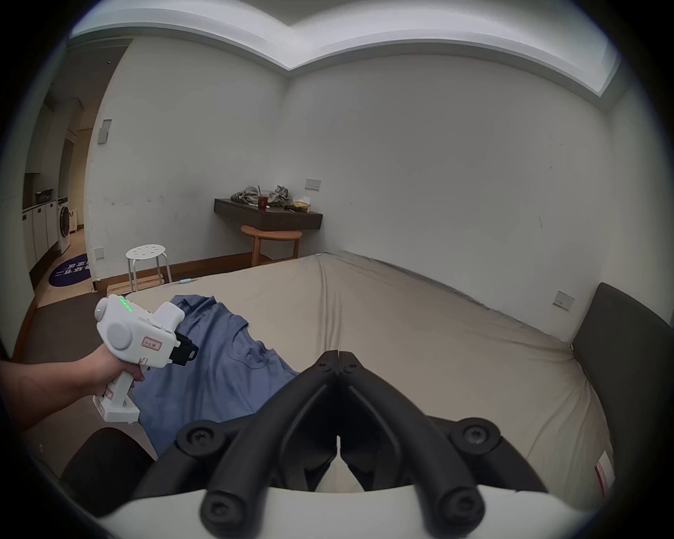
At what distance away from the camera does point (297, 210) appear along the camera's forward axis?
1.532 m

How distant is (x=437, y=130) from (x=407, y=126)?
0.221 meters

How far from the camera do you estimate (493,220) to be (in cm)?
97.5

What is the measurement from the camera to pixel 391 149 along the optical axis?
1.255 m

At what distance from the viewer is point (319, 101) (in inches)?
58.62

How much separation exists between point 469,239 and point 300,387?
135.8cm

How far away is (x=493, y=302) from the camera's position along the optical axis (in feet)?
3.453

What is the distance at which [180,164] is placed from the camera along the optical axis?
4.149 feet

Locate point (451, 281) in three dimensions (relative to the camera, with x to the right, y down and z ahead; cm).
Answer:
(77.5, 7.7, 120.4)

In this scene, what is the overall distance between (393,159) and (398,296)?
38.76 inches

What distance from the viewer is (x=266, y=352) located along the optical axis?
465 millimetres

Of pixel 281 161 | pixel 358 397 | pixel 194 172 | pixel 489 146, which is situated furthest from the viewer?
pixel 281 161

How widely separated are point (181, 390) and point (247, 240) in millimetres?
2107

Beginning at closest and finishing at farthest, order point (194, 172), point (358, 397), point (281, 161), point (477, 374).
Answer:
1. point (358, 397)
2. point (477, 374)
3. point (194, 172)
4. point (281, 161)

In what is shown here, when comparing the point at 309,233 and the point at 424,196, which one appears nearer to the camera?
the point at 424,196

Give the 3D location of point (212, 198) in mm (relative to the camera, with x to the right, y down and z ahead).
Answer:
(-1232, -706, 1652)

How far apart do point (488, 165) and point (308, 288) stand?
1.320 metres

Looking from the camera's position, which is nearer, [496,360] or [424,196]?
[496,360]

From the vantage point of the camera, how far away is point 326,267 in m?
1.180

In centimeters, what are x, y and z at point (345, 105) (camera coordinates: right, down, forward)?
(7.7, -143.8, 136.0)

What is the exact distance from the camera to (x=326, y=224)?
1.702 meters

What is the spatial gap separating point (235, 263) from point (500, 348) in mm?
2436

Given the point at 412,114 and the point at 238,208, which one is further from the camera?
the point at 238,208
